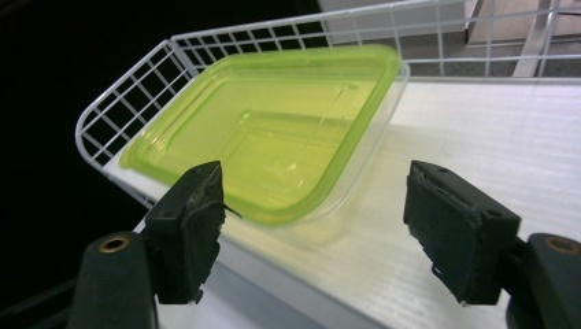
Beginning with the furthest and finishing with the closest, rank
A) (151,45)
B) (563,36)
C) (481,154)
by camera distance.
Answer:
(563,36), (151,45), (481,154)

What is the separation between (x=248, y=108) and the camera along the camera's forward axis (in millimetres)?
198

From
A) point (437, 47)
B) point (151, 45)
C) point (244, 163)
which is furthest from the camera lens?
point (437, 47)

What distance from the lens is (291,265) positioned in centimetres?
14.8

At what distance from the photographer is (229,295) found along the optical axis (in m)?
0.381

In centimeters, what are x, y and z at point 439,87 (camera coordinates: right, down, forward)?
(9.4, -4.8, 18.6)

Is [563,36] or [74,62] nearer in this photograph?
[74,62]

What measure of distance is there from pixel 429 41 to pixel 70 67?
61.50 inches

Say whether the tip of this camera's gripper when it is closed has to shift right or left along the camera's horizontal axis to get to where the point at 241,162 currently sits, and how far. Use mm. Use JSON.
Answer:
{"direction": "left", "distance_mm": 37}

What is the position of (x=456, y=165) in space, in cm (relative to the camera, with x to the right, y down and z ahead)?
(8.3, 0.1, 14.8)

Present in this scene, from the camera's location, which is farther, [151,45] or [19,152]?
[151,45]

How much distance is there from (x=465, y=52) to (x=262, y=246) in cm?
161.3

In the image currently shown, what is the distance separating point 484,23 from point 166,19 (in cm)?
146.6

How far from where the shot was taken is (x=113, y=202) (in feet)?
3.817

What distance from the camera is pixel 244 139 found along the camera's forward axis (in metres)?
0.186

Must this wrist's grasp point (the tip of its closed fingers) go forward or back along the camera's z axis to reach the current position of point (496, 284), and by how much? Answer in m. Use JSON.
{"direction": "back", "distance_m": 0.043}

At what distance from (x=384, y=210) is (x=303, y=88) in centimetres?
8.8

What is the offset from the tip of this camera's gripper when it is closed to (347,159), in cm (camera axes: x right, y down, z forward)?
(1.3, -0.8, 0.2)

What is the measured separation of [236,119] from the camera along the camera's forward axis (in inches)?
7.76

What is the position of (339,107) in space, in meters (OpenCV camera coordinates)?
(0.027, -0.031, 0.166)

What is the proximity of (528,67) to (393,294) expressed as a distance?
139.7 centimetres

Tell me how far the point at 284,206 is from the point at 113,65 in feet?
3.866

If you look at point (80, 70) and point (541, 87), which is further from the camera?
point (80, 70)

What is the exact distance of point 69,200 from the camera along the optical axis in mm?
1053

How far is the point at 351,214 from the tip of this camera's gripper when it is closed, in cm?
5.1

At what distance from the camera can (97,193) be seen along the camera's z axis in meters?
1.117

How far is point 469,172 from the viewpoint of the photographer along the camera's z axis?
0.143m
